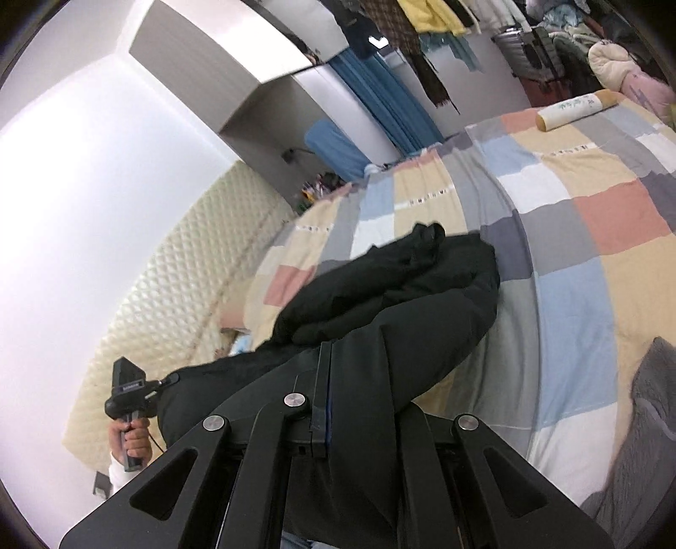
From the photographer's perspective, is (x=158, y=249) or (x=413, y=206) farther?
(x=158, y=249)

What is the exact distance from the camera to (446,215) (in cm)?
64.9

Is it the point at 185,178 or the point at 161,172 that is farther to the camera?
the point at 185,178

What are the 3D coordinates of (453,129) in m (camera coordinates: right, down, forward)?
(1.065, -1.369, 1.870)

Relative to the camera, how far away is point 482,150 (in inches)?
26.49

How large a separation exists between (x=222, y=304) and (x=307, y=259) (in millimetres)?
448

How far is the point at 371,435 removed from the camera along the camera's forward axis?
70 millimetres

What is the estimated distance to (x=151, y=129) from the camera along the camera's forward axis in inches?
39.22

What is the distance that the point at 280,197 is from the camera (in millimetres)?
1478

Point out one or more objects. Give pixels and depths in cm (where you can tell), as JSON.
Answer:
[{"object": "cardboard roll", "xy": [571, 108]}, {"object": "quilt", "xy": [571, 220]}, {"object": "padded headboard", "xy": [169, 296], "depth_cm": 92.7}]

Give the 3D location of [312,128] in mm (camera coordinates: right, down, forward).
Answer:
(-121, -823, 1219)

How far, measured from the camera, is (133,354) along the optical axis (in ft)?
2.495

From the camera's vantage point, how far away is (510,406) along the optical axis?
278 mm

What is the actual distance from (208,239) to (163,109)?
960mm

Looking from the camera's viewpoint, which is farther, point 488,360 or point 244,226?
point 244,226

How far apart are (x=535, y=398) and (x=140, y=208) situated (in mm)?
1499

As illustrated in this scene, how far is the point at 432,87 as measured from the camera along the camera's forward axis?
1094mm

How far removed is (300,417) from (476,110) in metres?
2.541
